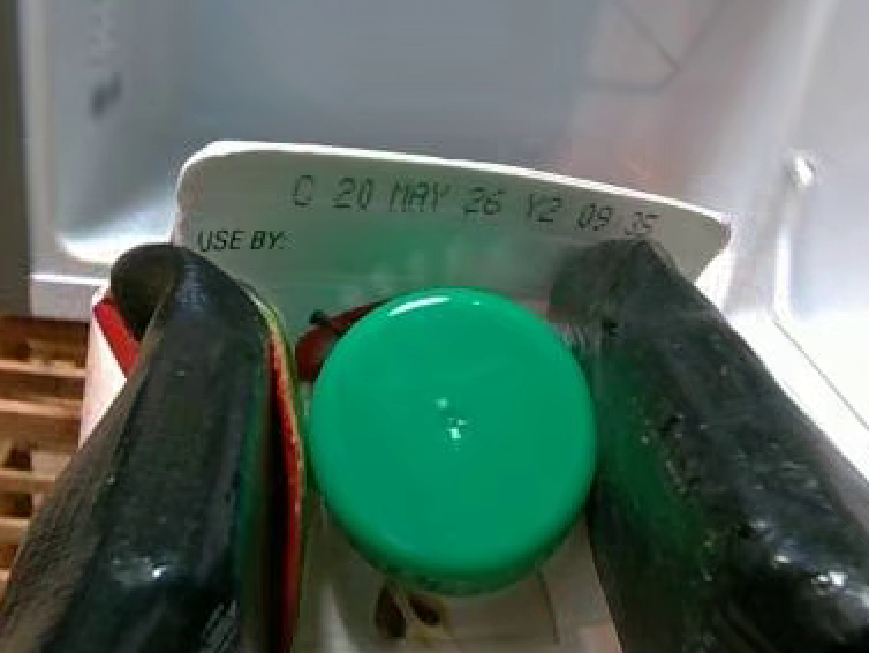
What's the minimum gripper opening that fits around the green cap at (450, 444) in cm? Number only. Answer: 3
